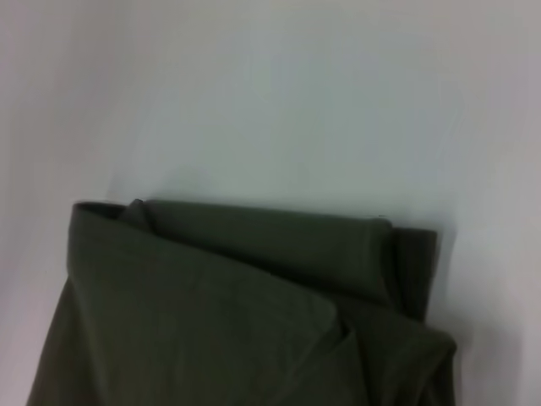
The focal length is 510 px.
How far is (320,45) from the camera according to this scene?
0.999 ft

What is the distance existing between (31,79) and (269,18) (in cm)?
27.9

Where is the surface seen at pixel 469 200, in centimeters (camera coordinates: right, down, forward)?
(8.8, -0.2, 23.4)

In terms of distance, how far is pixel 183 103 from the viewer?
35.8 cm

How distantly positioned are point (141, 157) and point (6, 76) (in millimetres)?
261

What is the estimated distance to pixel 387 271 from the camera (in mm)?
232

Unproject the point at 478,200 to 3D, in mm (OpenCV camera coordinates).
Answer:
(91, -2, 232)

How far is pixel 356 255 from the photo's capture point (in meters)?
0.24

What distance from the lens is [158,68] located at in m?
0.39

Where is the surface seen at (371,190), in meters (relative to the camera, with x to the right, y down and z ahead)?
(0.049, -0.007, 0.261)

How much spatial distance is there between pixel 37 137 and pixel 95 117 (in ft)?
0.26

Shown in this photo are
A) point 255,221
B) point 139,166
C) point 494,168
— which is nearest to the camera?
point 494,168

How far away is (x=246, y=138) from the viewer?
1.040ft

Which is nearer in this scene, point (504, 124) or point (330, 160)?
point (504, 124)

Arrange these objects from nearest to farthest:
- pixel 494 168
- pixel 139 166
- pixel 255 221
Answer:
pixel 494 168 → pixel 255 221 → pixel 139 166

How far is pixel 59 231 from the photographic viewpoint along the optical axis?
1.296 feet

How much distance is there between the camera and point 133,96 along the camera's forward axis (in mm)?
393

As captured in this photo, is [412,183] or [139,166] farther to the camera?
[139,166]

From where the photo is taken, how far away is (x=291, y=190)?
288 millimetres

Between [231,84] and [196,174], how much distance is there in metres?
0.06

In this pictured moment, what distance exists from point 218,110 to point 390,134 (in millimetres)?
124

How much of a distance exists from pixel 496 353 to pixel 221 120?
0.686 feet

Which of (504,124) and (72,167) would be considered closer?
(504,124)
